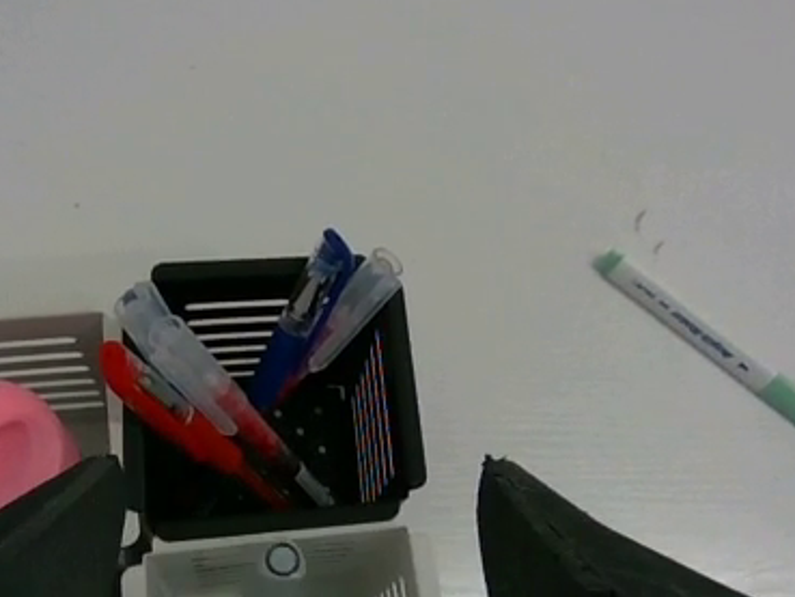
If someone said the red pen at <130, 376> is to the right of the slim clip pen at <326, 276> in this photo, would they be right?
no
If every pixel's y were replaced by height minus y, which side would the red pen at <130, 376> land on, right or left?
left
